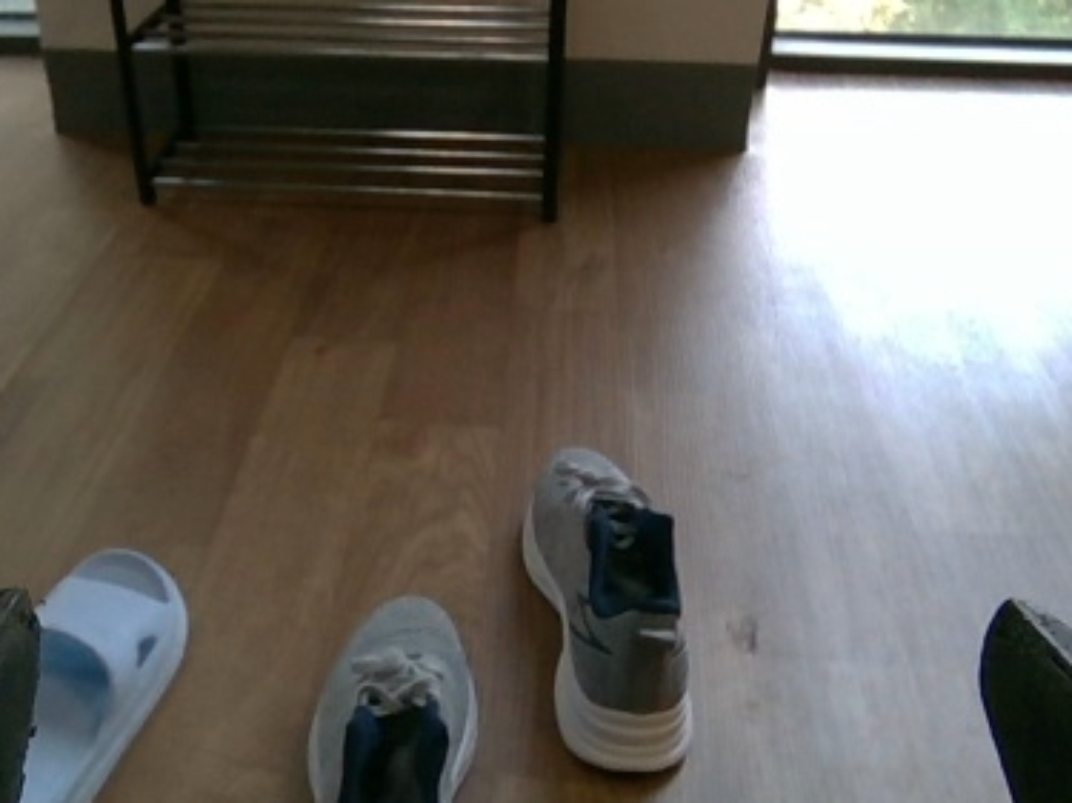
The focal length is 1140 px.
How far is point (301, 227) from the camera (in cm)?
136.9
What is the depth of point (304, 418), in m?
1.016
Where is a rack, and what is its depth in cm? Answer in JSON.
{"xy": [495, 158], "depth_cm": 155.3}
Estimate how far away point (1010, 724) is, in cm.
9.6
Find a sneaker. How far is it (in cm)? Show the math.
Location: (598, 538)
Edges: (589, 453), (622, 768)
Apparent size = √((622 - 589)² + (768 - 453)²) = 317 px
Physical size ≈ 21.2 cm
Distance = focal length × physical size / apparent size = 1140 × 21.2 / 317 = 76.2 cm
